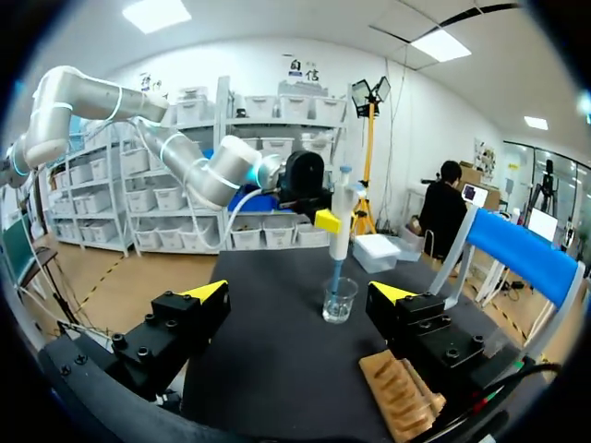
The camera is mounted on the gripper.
Measured in 3D, the distance from the spot at (323,157) to the pipette at (342,217) is 1.56 meters.
The distance from the spot at (359,173) to the spot at (267,250) is 2.02 meters.
The distance between the lens and the pipette at (342,217) is 0.28 meters.
From the look of it, the spot at (146,161) is 1.43 meters from the camera.
The spot at (148,142) and the spot at (426,156) are 3.24 meters apart.
